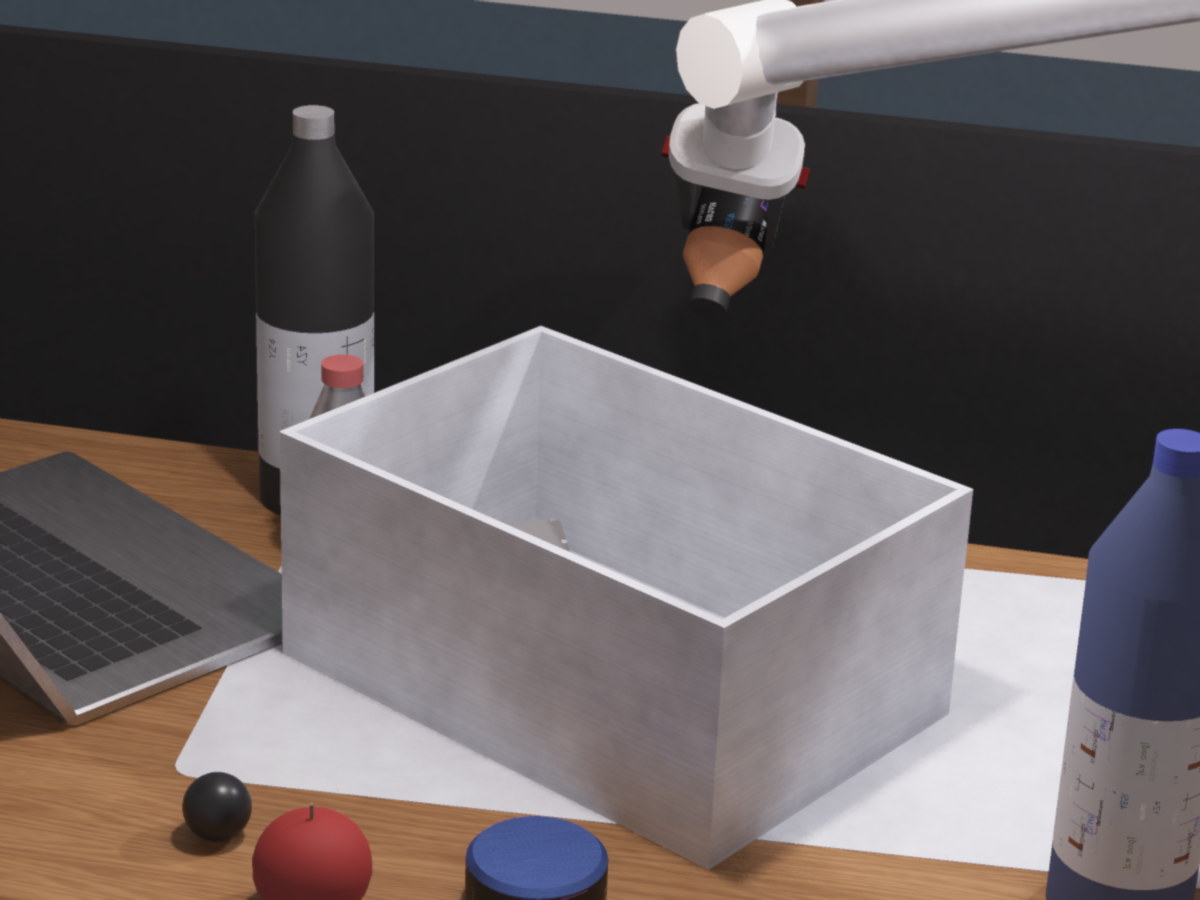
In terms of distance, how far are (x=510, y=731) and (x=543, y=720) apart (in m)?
0.03

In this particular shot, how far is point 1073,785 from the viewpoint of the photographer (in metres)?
1.61

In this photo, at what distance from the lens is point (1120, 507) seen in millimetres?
2299

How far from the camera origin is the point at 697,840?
1.68 meters

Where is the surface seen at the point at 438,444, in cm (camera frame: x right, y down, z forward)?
(-11.5, -0.4, 194.8)

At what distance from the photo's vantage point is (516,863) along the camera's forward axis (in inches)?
63.67

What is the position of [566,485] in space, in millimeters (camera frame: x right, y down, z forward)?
(-25, 26, 2031)

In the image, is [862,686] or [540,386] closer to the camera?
[862,686]

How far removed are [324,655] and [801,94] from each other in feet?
7.20

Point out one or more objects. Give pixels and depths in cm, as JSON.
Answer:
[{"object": "bottle", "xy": [308, 284], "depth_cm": 200.1}, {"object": "can", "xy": [536, 862], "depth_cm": 161.9}]

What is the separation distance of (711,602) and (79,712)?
459 millimetres

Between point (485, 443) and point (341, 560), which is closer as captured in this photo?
point (341, 560)

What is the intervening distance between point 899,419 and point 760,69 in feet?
1.67

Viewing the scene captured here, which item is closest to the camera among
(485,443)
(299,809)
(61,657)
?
(299,809)

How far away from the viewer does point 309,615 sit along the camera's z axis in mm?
1867

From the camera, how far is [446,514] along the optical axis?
1741 mm

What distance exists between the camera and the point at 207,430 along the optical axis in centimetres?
245.7

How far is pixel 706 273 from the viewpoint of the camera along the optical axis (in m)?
2.11
